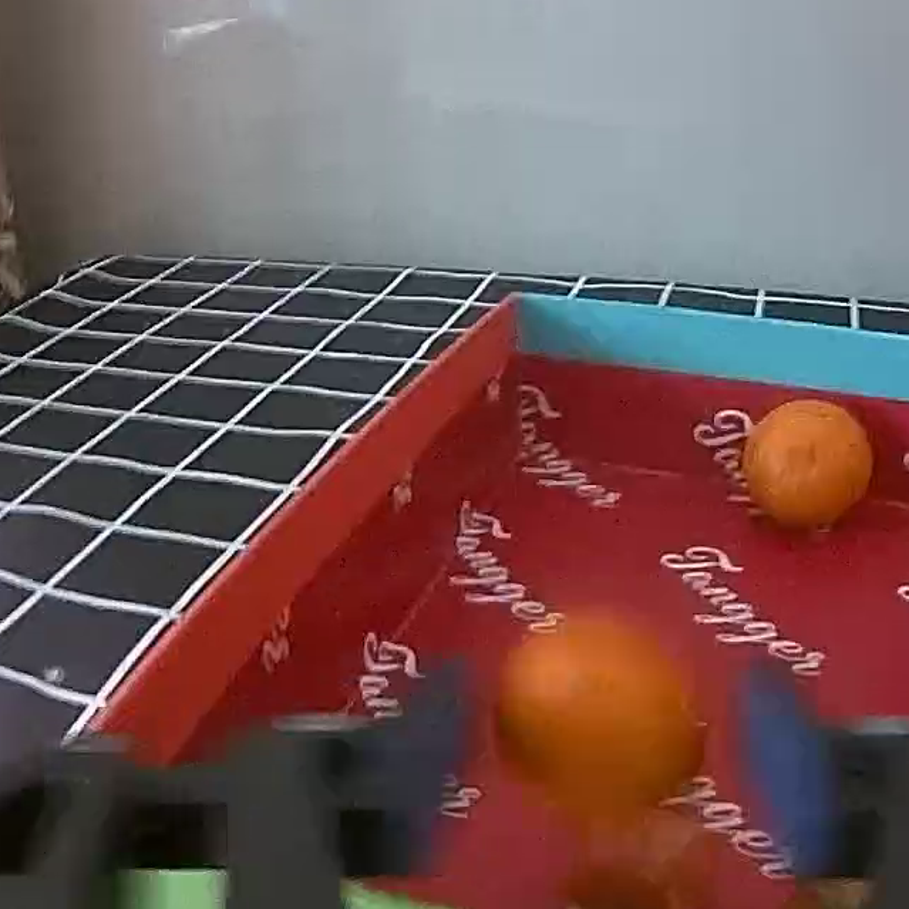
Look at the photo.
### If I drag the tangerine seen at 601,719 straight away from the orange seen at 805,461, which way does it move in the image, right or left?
Left

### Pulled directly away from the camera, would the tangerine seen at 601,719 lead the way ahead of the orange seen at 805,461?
No

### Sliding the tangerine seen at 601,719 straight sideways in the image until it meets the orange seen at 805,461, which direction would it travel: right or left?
Right

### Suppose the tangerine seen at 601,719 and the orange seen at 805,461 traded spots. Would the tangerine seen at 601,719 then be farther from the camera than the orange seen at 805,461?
Yes

